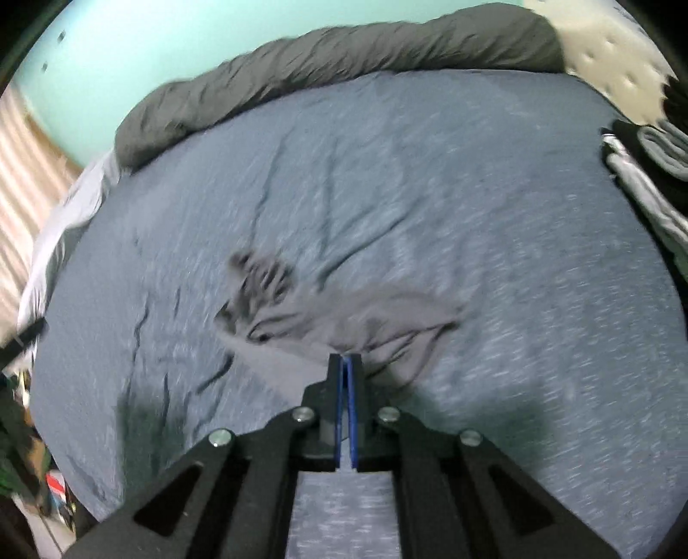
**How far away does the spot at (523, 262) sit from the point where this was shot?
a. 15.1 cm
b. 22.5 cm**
b

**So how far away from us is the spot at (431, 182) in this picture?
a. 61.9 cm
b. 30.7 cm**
b

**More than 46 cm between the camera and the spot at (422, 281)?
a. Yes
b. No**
b

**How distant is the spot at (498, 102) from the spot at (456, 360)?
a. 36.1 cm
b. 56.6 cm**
b

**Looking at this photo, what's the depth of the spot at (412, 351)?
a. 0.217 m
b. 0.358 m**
a

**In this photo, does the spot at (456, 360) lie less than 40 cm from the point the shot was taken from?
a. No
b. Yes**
b

